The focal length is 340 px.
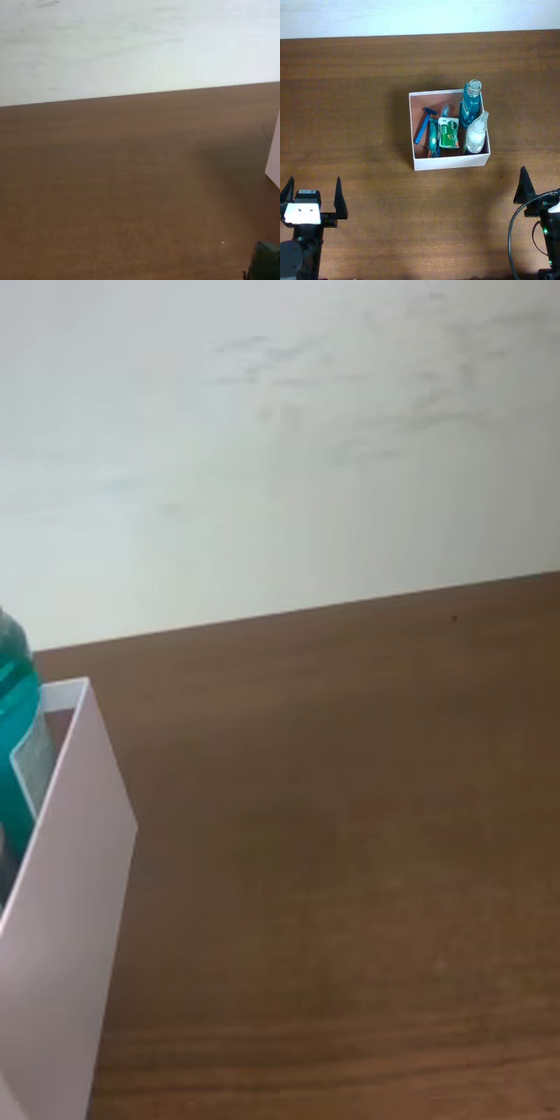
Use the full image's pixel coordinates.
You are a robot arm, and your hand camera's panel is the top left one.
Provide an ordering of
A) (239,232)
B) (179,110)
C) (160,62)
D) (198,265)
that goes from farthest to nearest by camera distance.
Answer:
1. (160,62)
2. (179,110)
3. (239,232)
4. (198,265)

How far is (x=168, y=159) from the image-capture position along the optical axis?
44.2cm

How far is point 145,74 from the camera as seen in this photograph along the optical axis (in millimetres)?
625

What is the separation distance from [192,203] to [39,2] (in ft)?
1.305

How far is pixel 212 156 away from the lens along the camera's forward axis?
449 mm

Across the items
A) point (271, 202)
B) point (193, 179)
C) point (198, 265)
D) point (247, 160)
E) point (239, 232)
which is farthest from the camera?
point (247, 160)

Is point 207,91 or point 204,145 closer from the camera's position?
point 204,145

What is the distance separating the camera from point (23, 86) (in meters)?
0.596

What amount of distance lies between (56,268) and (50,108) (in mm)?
357

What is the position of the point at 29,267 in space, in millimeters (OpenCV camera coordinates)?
(-97, 113, 289)

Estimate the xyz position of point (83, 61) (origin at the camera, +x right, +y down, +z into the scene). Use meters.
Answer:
(-0.100, -0.138, 0.594)

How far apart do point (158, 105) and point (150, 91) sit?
6.6 cm

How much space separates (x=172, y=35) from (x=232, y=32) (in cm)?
10.1

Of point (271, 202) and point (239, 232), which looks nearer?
point (239, 232)

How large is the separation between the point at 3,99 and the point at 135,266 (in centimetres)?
43.3

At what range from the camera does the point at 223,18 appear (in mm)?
601

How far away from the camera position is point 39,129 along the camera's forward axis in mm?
520

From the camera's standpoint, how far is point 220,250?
31.5 centimetres

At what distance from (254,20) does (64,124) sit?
14.39 inches

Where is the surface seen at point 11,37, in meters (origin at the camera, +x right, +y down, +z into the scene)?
(-0.218, -0.174, 0.552)

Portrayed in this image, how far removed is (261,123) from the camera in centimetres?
52.5

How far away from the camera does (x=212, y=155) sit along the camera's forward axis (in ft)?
1.480

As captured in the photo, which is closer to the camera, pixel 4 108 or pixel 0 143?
pixel 0 143
